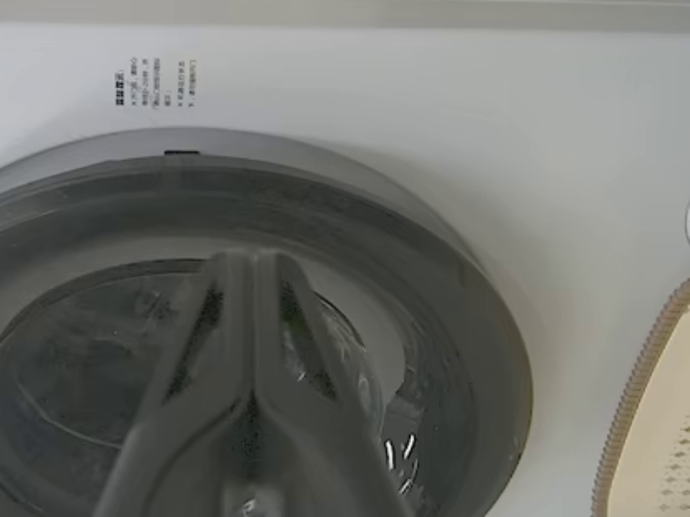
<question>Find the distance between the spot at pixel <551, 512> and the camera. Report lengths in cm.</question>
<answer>about 71.9 cm</answer>
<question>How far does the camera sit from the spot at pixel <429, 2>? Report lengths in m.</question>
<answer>about 0.447 m</answer>
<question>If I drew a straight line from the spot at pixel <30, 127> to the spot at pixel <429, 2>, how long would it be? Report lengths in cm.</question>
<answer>about 22.9 cm</answer>
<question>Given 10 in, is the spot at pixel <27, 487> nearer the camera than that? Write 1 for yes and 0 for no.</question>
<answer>0</answer>
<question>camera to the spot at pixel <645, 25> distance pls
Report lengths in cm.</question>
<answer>about 45.4 cm</answer>
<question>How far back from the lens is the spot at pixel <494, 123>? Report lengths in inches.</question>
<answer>about 18.5 in</answer>
